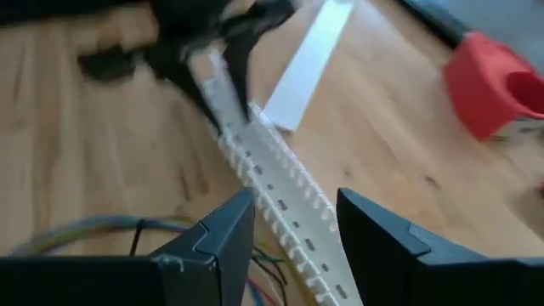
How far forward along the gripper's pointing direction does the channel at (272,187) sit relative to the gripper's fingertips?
About 17.2 cm

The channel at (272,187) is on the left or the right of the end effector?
Left

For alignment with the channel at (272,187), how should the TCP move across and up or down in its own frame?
1.0 cm to the left, 8.4 cm down

